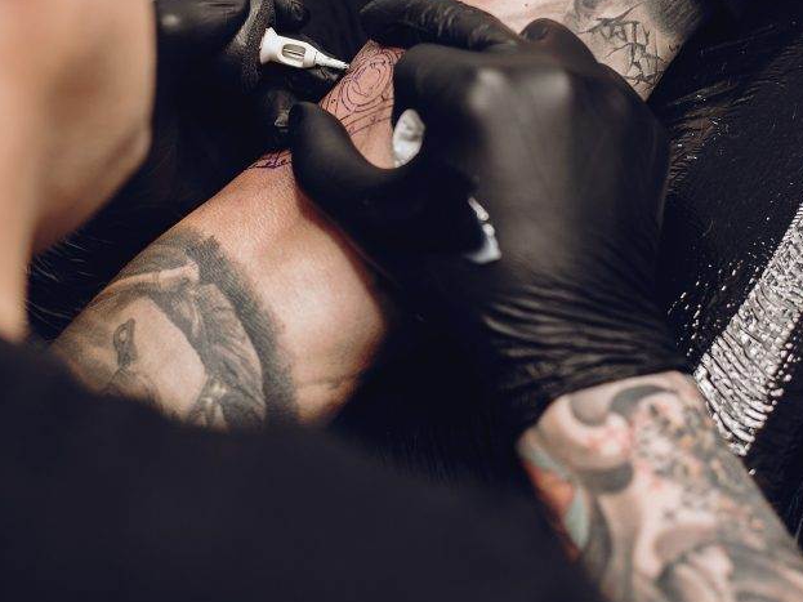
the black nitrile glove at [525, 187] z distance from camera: 18.6 inches.
